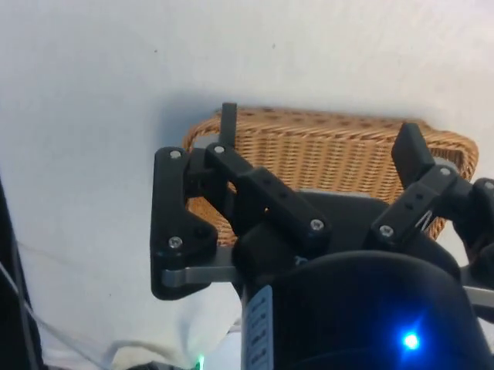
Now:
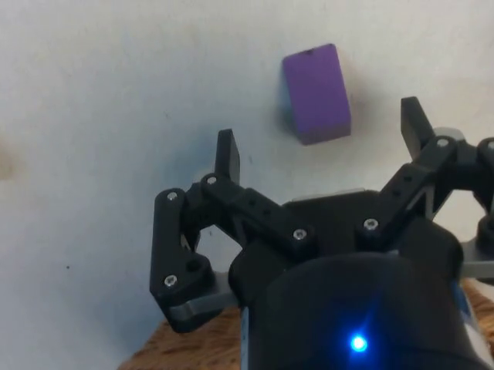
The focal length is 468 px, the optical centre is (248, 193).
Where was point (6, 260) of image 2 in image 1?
[109, 35]
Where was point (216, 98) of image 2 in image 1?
out of view
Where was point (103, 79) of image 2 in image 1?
out of view
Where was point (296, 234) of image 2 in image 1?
moved
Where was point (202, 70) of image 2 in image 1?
out of view
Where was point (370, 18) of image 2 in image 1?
out of view
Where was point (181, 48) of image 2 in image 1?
out of view
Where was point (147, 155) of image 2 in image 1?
out of view
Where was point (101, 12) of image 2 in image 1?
out of view
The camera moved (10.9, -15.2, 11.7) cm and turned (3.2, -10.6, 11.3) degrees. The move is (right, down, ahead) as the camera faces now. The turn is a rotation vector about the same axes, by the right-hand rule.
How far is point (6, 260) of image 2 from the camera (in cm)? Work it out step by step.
In image 1: (109, 35)
Lens distortion: small
Corrected for the turn = (109, 35) rotated by (-3.2, 10.6, -11.3) degrees = (176, 89)
Shift in y = 89 - 260 = -171 px
Pixels from centre = 89 - 193 = -104 px
Depth = (focal length × move down - pixels from centre × move ahead) / shift = (468 × (-15.2) - (-104) × 11.7) / (-171) = (-7113.6 - (-1216.8)) / (-171) = -5896.8 / (-171) = 34.5 cm
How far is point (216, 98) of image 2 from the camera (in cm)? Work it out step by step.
In image 1: out of view, so can't triangulate
Depth ≈ 26.7 cm
